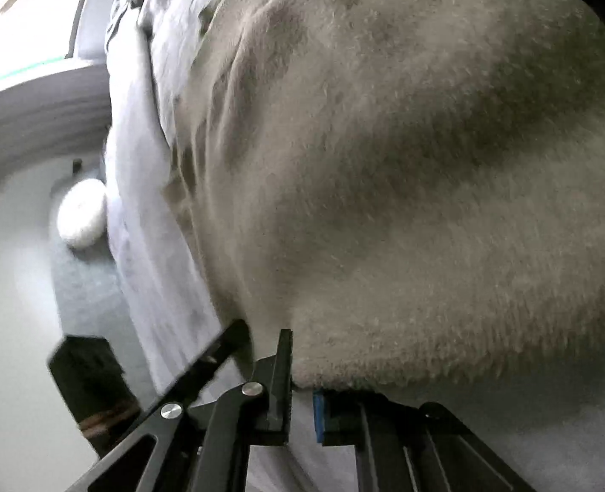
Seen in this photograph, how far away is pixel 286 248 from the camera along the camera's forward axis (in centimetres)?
12.0

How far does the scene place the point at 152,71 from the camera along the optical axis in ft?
1.09

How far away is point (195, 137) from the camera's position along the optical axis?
0.643 feet

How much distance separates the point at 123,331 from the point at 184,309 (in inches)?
42.89

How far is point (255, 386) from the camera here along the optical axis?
0.235 feet

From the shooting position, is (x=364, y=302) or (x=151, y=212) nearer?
(x=364, y=302)

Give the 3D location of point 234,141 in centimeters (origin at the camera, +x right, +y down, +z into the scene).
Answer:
(-3.9, -6.2, 14.3)

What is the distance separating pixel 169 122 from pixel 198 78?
106 millimetres

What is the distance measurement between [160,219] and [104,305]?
1.14 metres

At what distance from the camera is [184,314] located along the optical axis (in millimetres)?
318

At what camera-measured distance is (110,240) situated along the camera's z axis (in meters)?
1.13

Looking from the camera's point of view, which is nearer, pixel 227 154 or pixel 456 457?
pixel 456 457

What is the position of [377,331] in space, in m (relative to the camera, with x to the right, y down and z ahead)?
(0.023, 0.026, 0.076)

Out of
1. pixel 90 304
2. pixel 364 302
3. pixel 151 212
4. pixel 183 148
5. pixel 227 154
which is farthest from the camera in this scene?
pixel 90 304

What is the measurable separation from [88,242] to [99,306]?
14.21 inches

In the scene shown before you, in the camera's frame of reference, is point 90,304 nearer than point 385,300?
No

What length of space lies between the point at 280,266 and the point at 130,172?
432mm

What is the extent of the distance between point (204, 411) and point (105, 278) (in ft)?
4.75

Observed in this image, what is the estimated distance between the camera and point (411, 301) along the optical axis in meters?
0.07

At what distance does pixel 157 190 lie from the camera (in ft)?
1.08

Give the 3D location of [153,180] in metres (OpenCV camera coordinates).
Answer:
(-0.216, -0.100, 0.333)

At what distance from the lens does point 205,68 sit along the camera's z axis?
0.573ft

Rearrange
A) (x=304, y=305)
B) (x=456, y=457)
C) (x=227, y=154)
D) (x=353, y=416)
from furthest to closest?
1. (x=227, y=154)
2. (x=304, y=305)
3. (x=353, y=416)
4. (x=456, y=457)
